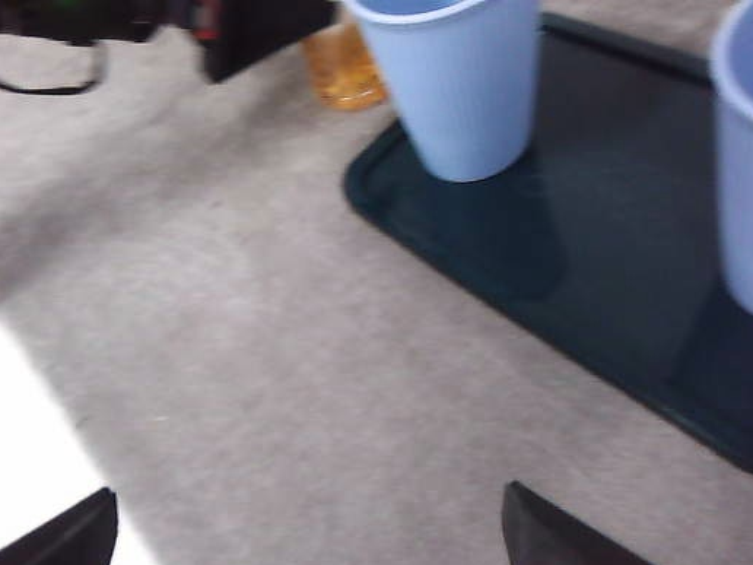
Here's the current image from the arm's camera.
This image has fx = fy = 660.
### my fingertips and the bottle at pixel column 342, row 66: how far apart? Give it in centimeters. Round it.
About 35 centimeters

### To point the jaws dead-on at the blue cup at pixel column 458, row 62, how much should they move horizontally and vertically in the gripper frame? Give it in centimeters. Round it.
6 centimeters right, 8 centimeters up

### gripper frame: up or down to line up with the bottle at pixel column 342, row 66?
Up

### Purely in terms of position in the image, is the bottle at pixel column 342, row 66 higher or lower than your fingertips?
Higher

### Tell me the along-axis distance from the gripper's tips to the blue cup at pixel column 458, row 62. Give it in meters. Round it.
About 0.20 meters

